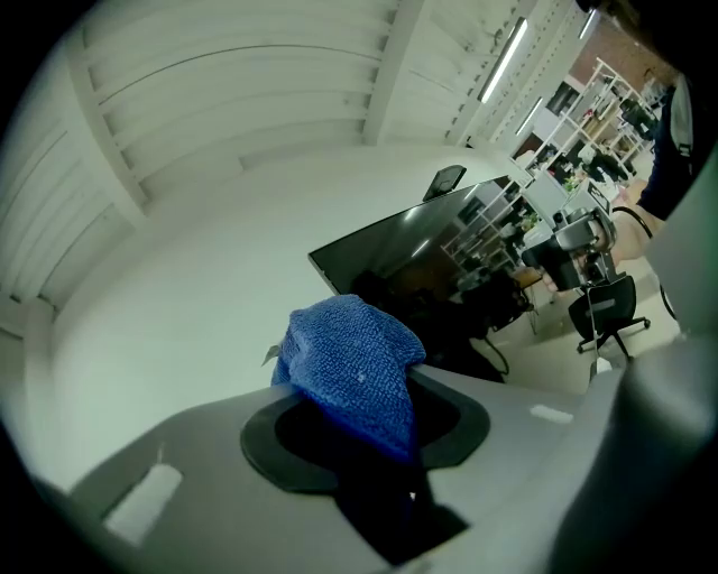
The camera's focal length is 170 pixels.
Which object lies further away from the lens, the spot at pixel (373, 156) or the spot at pixel (497, 160)?
=> For the spot at pixel (373, 156) versus the spot at pixel (497, 160), the deeper object is the spot at pixel (497, 160).
Which object lies further away from the lens, the spot at pixel (322, 136) or the spot at pixel (390, 150)?
=> For the spot at pixel (322, 136) versus the spot at pixel (390, 150), the deeper object is the spot at pixel (390, 150).
Which object lies further away from the lens, the spot at pixel (416, 165) or the spot at pixel (381, 182)?
=> For the spot at pixel (416, 165) versus the spot at pixel (381, 182), the deeper object is the spot at pixel (416, 165).
Give me the direct distance from the spot at pixel (322, 136) to the spot at pixel (373, 156).
=> The straight-line distance between the spot at pixel (322, 136) and the spot at pixel (373, 156) is 16.7in.
Please report the distance between the lens and the spot at pixel (381, 168).
=> Along the camera's viewing axis, the spot at pixel (381, 168) is 42.7in out.
